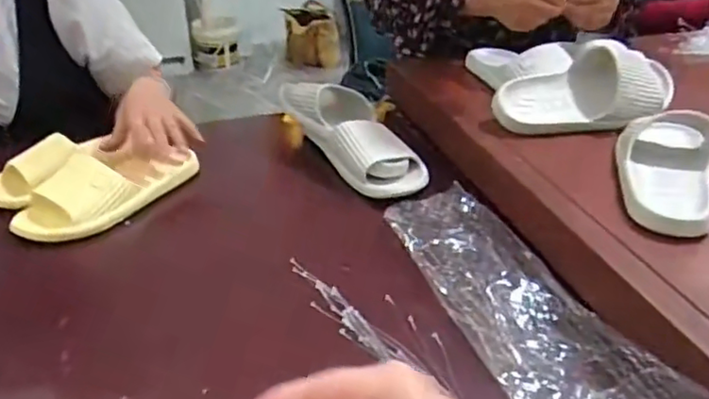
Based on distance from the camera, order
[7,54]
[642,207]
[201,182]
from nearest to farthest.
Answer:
[642,207], [201,182], [7,54]

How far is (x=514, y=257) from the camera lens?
2.301ft

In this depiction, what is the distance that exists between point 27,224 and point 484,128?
60.1 centimetres

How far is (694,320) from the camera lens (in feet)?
1.76

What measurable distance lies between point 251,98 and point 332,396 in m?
2.49

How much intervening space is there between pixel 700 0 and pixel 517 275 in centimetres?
99.8

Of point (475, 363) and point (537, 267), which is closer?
point (475, 363)

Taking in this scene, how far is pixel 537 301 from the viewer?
2.082 feet

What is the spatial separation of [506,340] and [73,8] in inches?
31.68

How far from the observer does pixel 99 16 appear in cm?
99.6

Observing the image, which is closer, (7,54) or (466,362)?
(466,362)

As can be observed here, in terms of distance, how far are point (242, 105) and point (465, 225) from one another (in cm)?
203.5

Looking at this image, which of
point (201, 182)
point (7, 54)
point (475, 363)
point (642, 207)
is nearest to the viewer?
point (475, 363)

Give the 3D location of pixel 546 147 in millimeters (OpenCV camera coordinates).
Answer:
(257, -70, 828)

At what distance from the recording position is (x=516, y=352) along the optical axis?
0.59m

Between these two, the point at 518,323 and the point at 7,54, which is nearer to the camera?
the point at 518,323

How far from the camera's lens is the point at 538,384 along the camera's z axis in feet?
1.85

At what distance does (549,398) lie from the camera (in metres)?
0.55

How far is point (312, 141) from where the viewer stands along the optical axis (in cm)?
92.6

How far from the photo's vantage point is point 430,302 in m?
0.65

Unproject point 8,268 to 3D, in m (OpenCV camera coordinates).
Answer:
(-0.407, 0.081, 0.725)

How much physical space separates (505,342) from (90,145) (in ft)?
2.13

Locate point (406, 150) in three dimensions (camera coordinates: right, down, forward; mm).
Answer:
(75, -71, 892)
